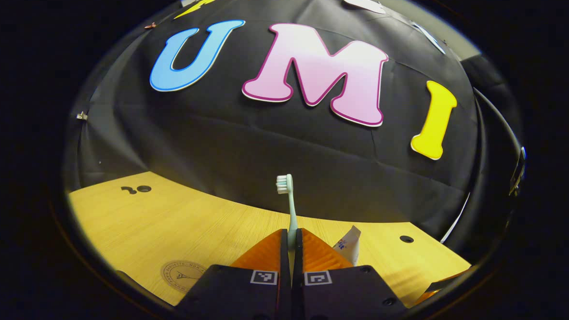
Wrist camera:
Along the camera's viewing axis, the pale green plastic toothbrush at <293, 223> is 0.14 m out.
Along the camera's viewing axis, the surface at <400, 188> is 0.38 m out.
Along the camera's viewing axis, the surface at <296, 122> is 0.35 m out.
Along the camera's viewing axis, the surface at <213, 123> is 0.36 m out.
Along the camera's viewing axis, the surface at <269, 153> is 0.38 m out.
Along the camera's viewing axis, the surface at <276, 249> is 0.10 m out.
